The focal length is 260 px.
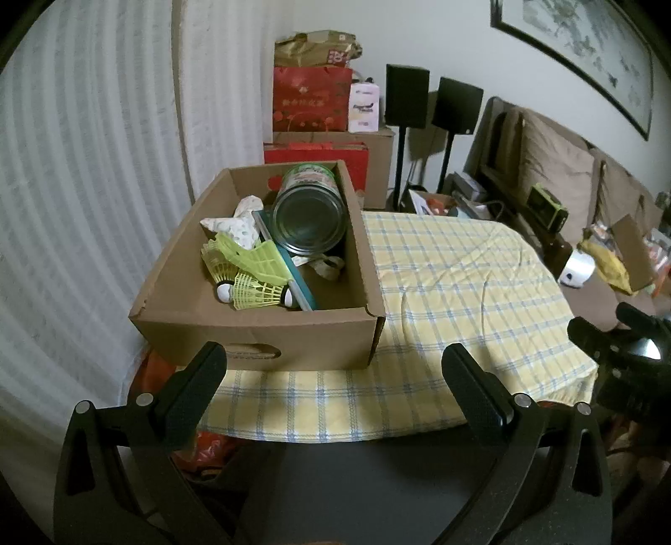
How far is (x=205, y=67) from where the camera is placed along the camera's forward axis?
0.308m

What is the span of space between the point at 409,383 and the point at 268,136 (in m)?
0.751

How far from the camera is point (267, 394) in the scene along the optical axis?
23.4cm

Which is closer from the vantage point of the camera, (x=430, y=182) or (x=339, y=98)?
(x=339, y=98)

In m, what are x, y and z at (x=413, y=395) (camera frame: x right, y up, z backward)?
(0.078, -0.123, -0.225)

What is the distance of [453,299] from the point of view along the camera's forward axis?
326mm

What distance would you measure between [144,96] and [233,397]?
1.434ft

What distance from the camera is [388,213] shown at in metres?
0.491

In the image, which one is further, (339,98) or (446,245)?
(339,98)

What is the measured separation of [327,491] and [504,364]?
23.8 cm

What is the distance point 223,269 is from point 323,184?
174 mm

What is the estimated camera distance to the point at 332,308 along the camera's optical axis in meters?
0.309

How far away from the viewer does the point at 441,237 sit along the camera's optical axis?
0.440 meters

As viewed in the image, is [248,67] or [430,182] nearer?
[248,67]

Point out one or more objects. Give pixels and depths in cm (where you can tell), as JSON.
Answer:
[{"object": "cardboard box", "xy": [260, 333], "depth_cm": 20.2}, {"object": "white curtain", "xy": [84, 189]}]

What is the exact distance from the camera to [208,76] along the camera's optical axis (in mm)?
335

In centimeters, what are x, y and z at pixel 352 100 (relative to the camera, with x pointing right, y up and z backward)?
(5.8, 52.4, -67.7)

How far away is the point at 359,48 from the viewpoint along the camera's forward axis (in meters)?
0.615
